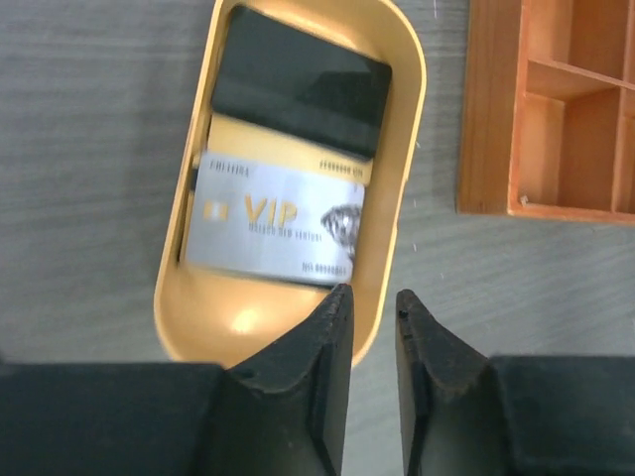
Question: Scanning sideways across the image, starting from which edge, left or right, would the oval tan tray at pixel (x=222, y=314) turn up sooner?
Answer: left

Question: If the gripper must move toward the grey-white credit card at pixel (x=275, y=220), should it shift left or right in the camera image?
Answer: left

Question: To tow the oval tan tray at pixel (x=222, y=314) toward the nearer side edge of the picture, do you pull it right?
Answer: no

